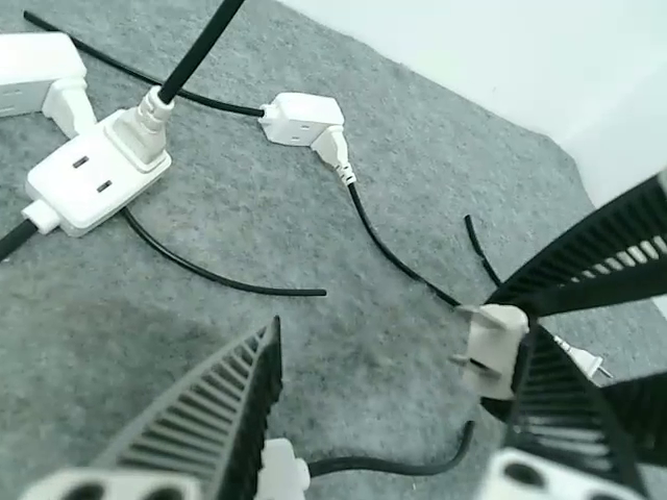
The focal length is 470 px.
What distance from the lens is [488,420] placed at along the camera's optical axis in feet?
0.912

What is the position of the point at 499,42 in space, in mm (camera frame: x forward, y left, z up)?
(526, -188, 234)

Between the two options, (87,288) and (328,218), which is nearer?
(87,288)

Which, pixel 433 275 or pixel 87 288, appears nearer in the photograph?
pixel 87 288

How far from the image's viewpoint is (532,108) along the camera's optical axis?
63.2 centimetres

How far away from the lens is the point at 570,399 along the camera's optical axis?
0.274 feet

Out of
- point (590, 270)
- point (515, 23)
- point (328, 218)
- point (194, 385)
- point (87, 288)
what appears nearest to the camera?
point (194, 385)

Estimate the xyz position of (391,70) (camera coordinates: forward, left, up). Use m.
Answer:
(0.484, -0.062, 0.187)

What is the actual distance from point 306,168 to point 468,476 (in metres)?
0.203

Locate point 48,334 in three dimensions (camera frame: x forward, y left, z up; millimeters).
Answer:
(165, 99, -29)

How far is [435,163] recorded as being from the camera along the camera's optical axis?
427mm

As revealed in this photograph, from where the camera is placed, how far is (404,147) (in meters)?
0.410

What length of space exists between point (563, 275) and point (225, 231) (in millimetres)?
161

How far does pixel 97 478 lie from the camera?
72 millimetres

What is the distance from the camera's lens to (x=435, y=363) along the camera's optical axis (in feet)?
0.910

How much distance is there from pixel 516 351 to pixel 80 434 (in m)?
0.139

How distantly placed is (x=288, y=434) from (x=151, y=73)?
21.1 centimetres

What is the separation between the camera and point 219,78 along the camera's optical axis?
1.003 feet

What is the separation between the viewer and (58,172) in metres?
0.174

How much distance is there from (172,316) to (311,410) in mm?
74

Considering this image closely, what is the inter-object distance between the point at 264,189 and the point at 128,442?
0.204m

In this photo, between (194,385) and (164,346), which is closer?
(194,385)

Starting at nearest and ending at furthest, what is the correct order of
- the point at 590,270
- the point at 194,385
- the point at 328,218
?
the point at 194,385 < the point at 590,270 < the point at 328,218
